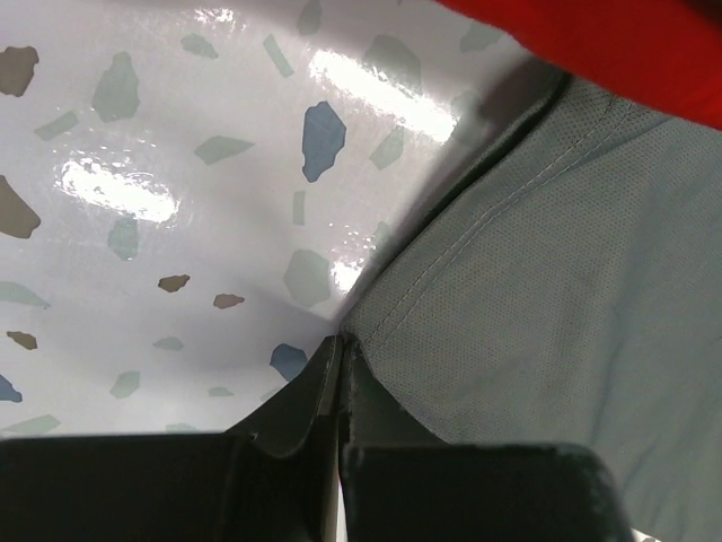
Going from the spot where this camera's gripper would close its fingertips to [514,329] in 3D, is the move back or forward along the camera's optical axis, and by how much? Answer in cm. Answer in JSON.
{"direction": "forward", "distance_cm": 2.3}

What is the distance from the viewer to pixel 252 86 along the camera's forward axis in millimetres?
115

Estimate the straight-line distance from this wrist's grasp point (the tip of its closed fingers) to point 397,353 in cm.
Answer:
2.3

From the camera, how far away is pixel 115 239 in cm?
12.1

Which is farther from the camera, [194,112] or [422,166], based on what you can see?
[422,166]

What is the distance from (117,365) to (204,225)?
0.053 metres

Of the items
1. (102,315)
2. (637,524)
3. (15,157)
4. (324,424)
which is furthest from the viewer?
(637,524)

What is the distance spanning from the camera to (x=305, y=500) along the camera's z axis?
0.054m

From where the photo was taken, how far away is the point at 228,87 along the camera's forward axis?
0.114m

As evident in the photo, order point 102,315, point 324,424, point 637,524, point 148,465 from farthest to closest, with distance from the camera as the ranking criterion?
1. point 637,524
2. point 102,315
3. point 324,424
4. point 148,465

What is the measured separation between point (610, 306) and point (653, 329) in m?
0.032

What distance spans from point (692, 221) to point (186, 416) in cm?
20.1

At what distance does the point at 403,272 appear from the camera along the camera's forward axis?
5.74 inches

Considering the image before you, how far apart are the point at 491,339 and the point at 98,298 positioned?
0.439 feet

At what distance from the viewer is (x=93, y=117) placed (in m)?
0.109

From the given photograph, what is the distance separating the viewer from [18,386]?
13.0 centimetres

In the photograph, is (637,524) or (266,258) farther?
(637,524)

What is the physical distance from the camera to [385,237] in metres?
0.141

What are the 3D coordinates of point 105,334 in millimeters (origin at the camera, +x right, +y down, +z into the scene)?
(-79, 18, 131)

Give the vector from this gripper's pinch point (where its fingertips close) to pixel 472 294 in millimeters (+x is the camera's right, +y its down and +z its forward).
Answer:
(46, -17, 11)

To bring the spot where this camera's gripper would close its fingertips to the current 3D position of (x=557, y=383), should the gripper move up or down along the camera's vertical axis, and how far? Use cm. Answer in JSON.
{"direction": "down", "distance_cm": 2.2}

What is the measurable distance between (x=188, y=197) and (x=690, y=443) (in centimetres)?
27.2

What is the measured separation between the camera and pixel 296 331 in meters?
0.146

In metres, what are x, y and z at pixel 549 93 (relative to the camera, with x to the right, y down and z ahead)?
(0.056, -0.056, 0.135)

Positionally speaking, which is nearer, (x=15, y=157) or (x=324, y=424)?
(x=324, y=424)

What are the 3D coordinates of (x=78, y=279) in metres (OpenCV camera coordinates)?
(-0.082, 0.001, 0.123)

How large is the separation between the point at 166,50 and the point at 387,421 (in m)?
0.102
